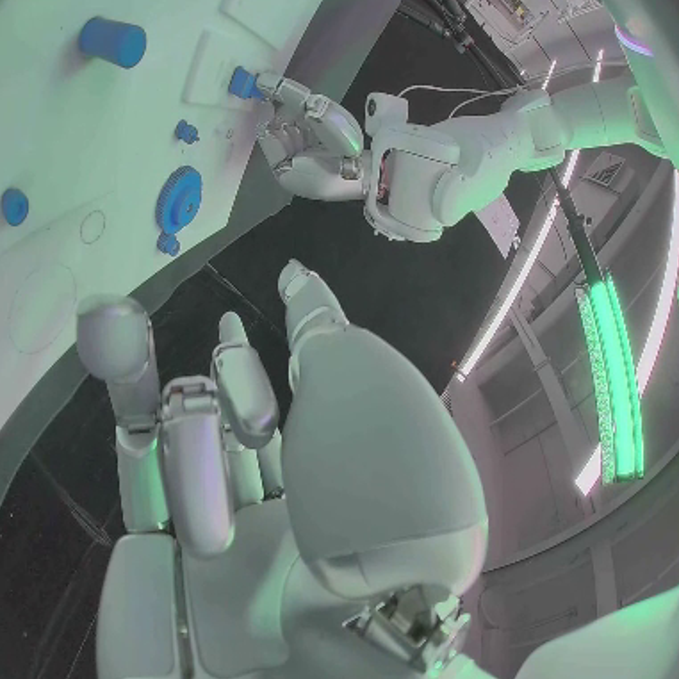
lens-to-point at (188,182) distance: 18.5 centimeters
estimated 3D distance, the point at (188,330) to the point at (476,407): 269.7 centimeters
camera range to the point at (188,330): 74.2 centimeters
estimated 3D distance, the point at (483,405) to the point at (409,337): 206.5 centimeters
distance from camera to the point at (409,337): 109.9 centimeters
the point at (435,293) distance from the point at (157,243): 108.7 centimeters
